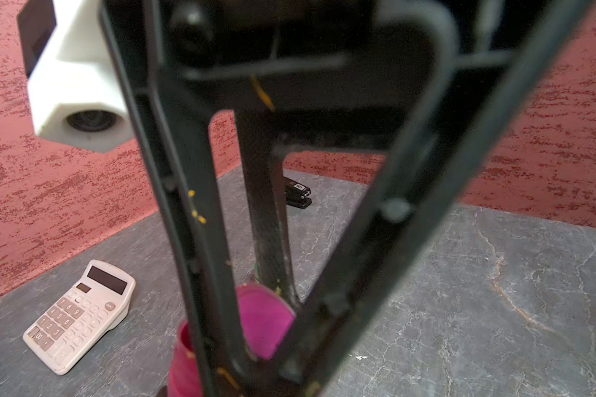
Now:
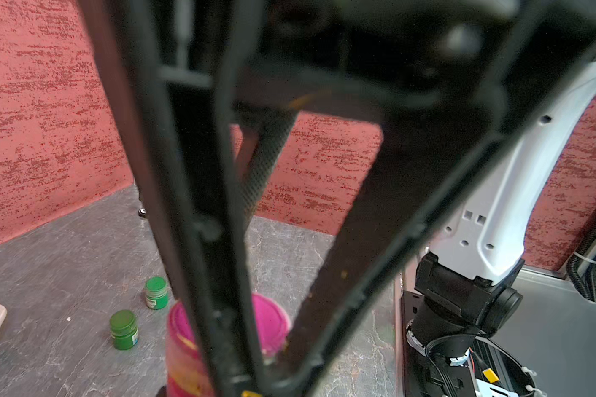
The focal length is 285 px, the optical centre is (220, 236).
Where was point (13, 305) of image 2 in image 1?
[142, 276]
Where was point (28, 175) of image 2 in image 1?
hidden
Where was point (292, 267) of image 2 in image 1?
[441, 255]
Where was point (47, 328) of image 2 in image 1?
[167, 301]
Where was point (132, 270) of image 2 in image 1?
[243, 250]
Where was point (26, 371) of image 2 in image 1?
[150, 338]
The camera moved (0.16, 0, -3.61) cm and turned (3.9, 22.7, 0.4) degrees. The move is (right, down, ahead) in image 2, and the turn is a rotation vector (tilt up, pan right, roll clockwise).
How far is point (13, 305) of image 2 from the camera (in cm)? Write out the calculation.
Same point in image 1: (142, 276)
Lens distortion: small
With the camera's turn undone = (142, 276) rotated by (-3.9, -22.7, -0.4) degrees = (-5, 309)
Disparity in x = -5 - 13 = -18 px
Pixels from centre = -5 - 220 = -225 px
Depth = (focal length · move right - pixels from centre · move ahead) / disparity = (285 · 0.16 - (-225) · (-3.61)) / (-18) = (45.6 - 812.25) / (-18) = -766.65 / (-18) = 42.6 cm
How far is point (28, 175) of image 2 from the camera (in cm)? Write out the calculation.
Same point in image 1: hidden, so can't triangulate
Depth ≈ 61.7 cm
